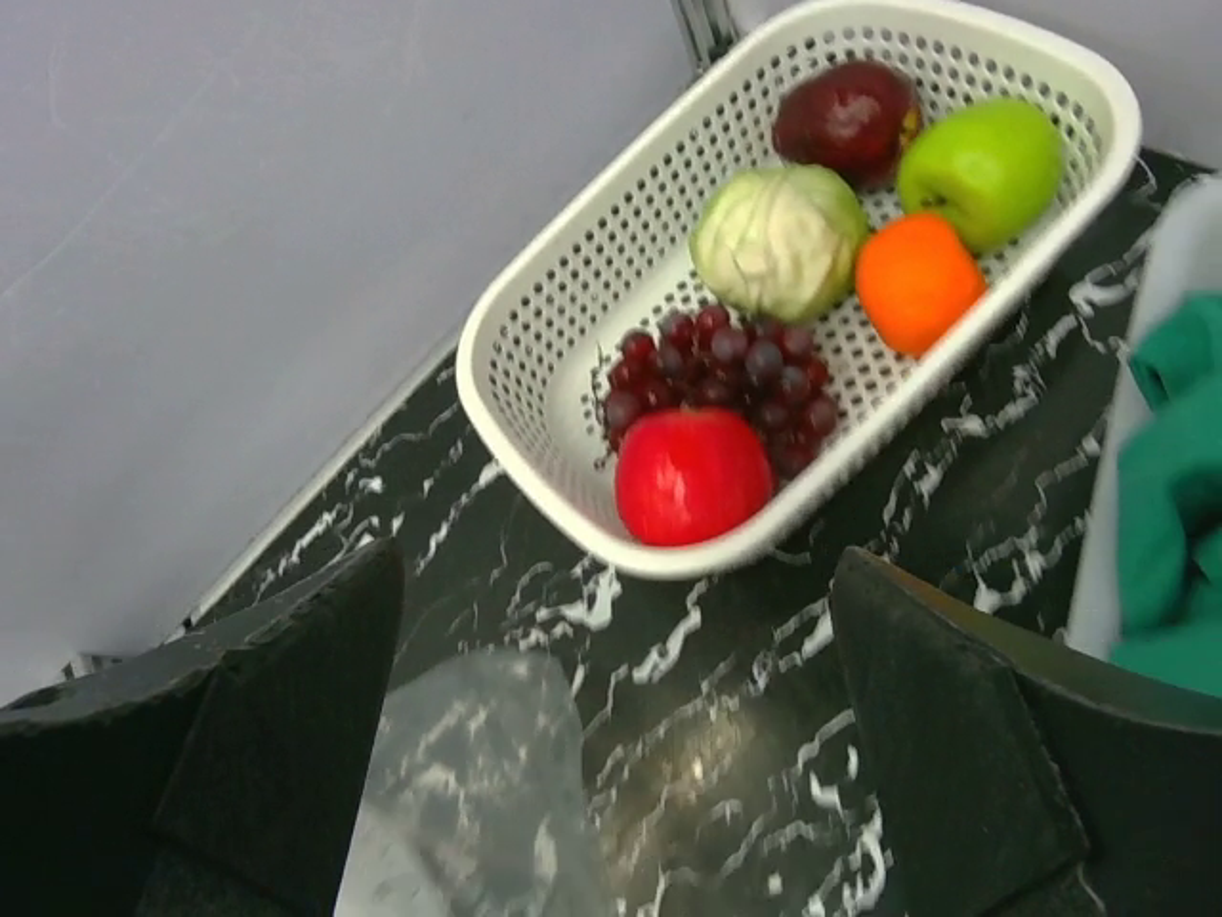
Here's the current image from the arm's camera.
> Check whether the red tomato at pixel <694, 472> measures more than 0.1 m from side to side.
No.
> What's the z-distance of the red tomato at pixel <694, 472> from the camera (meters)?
0.349 m.
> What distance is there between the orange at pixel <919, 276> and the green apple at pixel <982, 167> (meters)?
0.067 m.
